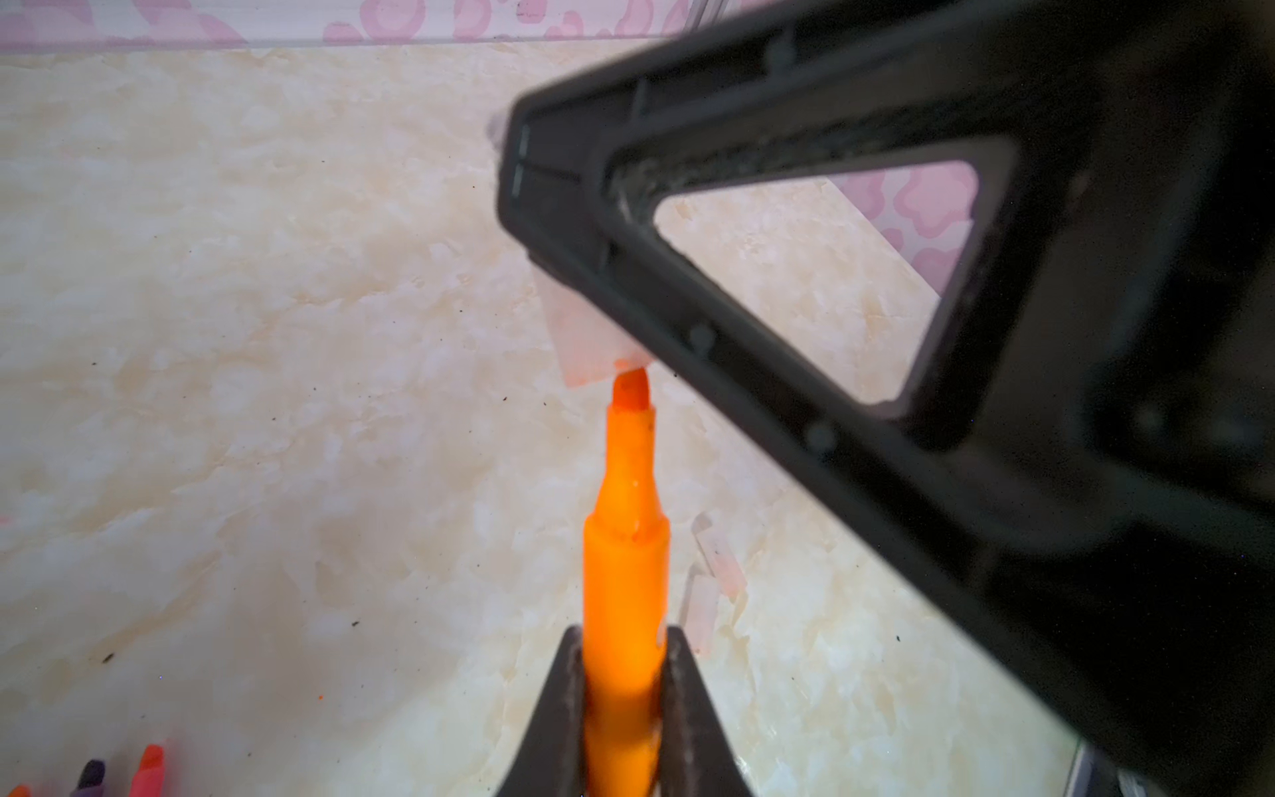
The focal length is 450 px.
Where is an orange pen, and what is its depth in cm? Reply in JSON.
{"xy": [626, 756], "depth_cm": 6.6}
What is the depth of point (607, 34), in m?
0.551
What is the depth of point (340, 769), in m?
0.178
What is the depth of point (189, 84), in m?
0.304
